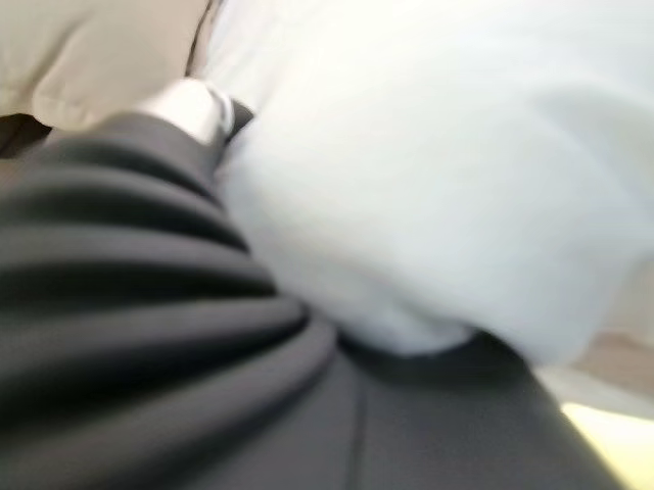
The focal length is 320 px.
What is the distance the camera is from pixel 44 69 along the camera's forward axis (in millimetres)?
339

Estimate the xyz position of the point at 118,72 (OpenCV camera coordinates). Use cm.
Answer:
(-19.7, -16.3, 34.8)

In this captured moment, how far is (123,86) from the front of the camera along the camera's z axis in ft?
1.15

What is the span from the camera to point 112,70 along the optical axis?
0.35m

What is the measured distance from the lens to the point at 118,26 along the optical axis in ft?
1.12

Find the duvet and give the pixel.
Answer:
(429, 154)

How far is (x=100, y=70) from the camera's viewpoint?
345 mm

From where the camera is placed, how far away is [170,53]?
1.183ft

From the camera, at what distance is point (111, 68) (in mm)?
346

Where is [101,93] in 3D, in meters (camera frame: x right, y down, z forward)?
(-0.216, -0.141, 0.349)

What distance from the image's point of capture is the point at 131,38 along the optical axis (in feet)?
1.14
